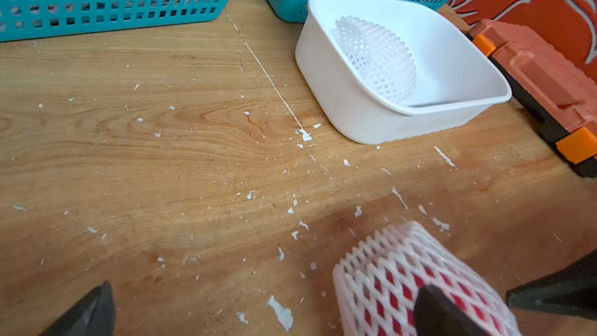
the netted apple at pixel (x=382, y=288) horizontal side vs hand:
right
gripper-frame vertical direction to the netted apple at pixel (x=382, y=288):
down
